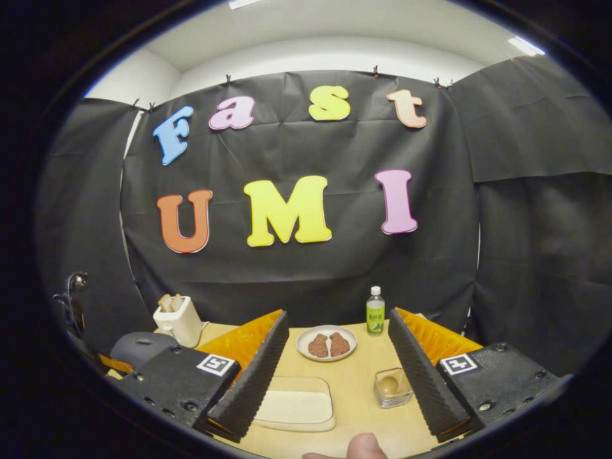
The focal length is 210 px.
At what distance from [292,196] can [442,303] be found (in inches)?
35.14

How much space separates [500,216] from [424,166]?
1.451 feet

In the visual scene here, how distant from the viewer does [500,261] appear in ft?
1.863

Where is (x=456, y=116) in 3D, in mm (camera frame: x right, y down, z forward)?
(828, -762, 753)

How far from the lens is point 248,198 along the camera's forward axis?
81.6 centimetres

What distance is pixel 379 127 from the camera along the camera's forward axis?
798 mm

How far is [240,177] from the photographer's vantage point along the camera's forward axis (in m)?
0.816

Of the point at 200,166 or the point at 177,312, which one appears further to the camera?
the point at 200,166

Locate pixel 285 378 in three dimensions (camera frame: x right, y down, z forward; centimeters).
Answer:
(-7.7, 46.8, 42.2)

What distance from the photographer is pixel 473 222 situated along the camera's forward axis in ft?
2.369

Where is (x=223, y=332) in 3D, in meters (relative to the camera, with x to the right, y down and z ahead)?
(-0.348, 0.458, 0.675)

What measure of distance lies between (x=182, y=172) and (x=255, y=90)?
59.2cm

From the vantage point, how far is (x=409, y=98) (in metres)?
0.793

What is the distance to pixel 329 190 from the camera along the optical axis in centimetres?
81.6

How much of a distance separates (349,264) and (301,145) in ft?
1.987

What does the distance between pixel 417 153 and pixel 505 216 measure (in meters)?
0.525

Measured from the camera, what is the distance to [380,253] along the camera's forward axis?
30.88 inches

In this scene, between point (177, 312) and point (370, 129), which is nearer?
point (177, 312)

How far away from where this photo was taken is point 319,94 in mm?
810

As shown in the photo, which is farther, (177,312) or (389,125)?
(389,125)

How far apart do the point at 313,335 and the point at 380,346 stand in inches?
9.40
